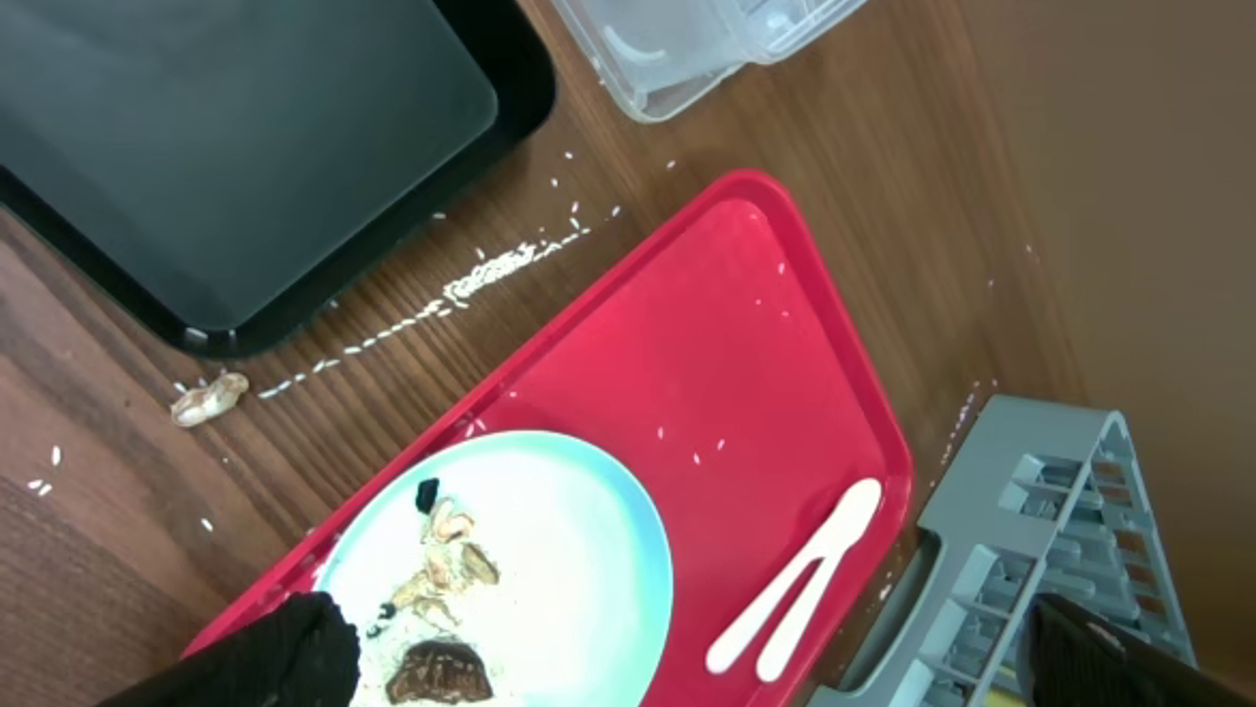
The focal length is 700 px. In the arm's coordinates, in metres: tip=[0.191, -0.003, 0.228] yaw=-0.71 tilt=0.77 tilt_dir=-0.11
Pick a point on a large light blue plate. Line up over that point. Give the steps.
Large light blue plate: at (554, 500)
Where the gripper would land: (315, 437)
Error right in the picture ≈ 0.104 m
Error up in the picture ≈ -0.038 m
Picture right, in the arm's axes = (cos(yaw), sin(yaw)) = (cos(-0.71), sin(-0.71)) = (0.758, -0.652)
Picture up, in the arm's axes = (-sin(yaw), cos(yaw)) = (0.652, 0.758)
Move = error right × picture right + error up × picture up = 0.104 × (0.758, -0.652) + (-0.038) × (0.652, 0.758) = (0.054, -0.097) m
New position = tip + move = (0.191, -0.003) + (0.054, -0.097) = (0.245, -0.100) m
Length of the move = √(0.054² + (-0.097)²) = 0.111 m
Lined up to begin with (within 0.02 m)? 0.111 ≥ 0.02, so no
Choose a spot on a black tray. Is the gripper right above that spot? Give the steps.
Black tray: at (494, 28)
Where the gripper would land: (315, 437)
Error right in the picture ≈ 0.067 m
Error up in the picture ≈ 0.175 m
Picture right, in the arm's axes = (cos(yaw), sin(yaw)) = (cos(-0.71), sin(-0.71)) = (0.758, -0.652)
Picture up, in the arm's axes = (-sin(yaw), cos(yaw)) = (0.652, 0.758)
Move = error right × picture right + error up × picture up = 0.067 × (0.758, -0.652) + 0.175 × (0.652, 0.758) = (0.165, 0.089) m
New position = tip + move = (0.191, -0.003) + (0.165, 0.089) = (0.356, 0.086) m
Length of the move = √(0.165² + 0.089²) = 0.187 m
Lined up (within 0.02 m)? 0.187 ≥ 0.02, so no
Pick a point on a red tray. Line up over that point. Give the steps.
Red tray: at (697, 367)
Where the gripper would land: (315, 437)
Error right in the picture ≈ 0.202 m
Error up in the picture ≈ 0.026 m
Picture right, in the arm's axes = (cos(yaw), sin(yaw)) = (cos(-0.71), sin(-0.71)) = (0.758, -0.652)
Picture up, in the arm's axes = (-sin(yaw), cos(yaw)) = (0.652, 0.758)
Move = error right × picture right + error up × picture up = 0.202 × (0.758, -0.652) + 0.026 × (0.652, 0.758) = (0.170, -0.112) m
New position = tip + move = (0.191, -0.003) + (0.170, -0.112) = (0.361, -0.115) m
Length of the move = √(0.170² + (-0.112)²) = 0.204 m
Lined up to begin with (within 0.02 m)? 0.204 ≥ 0.02, so no
